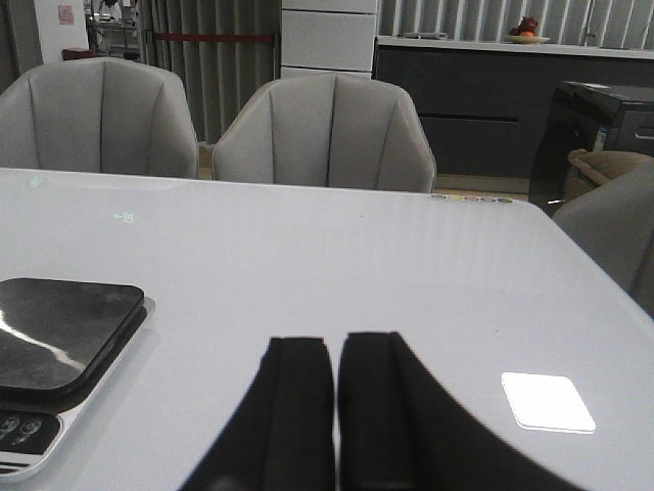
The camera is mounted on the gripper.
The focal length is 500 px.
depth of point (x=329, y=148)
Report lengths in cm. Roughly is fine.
117 cm
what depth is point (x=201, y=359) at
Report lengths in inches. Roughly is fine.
17 in
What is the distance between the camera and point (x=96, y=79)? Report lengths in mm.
1171 mm
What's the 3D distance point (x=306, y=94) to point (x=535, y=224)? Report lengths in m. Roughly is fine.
0.61 m
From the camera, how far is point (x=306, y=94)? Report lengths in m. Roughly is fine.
1.16 m
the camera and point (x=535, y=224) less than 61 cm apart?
no
